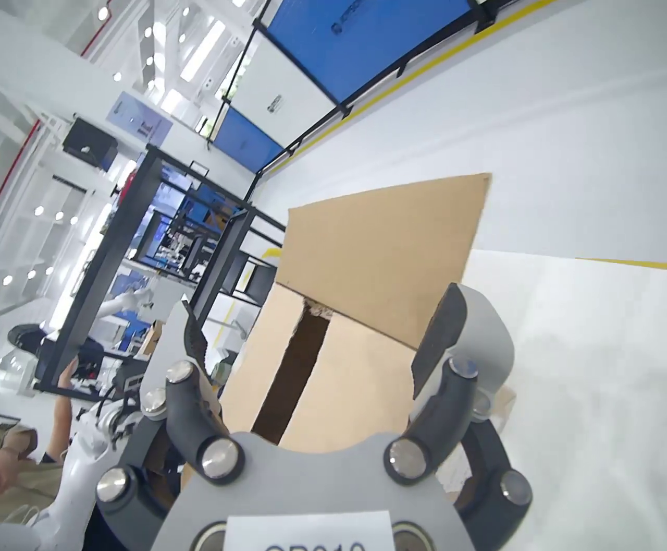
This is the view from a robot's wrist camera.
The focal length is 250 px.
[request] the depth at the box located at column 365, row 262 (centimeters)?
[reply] 22.2 cm
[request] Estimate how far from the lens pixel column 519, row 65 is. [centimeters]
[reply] 113.4 cm
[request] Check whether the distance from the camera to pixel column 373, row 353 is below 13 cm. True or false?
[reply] false
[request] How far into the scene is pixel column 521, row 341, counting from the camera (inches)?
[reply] 9.8 in
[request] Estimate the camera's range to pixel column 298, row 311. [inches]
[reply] 11.8 in
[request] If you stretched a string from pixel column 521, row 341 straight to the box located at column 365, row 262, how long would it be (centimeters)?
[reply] 18.7 cm
